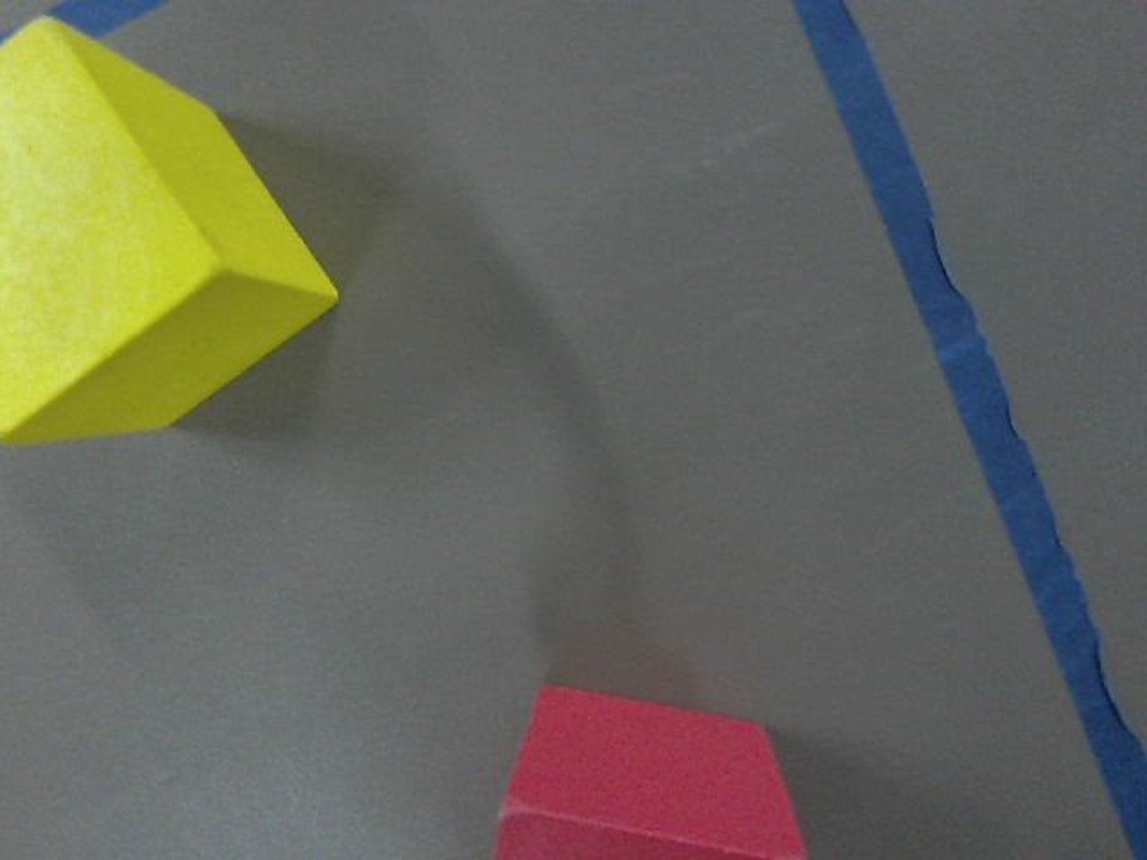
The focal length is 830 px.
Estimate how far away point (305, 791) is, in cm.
18.9
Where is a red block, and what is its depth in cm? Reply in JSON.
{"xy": [647, 774], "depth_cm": 15.0}
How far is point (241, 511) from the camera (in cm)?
18.4
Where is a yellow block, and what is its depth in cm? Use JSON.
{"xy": [126, 267], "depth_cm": 12.8}
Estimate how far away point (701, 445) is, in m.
0.17
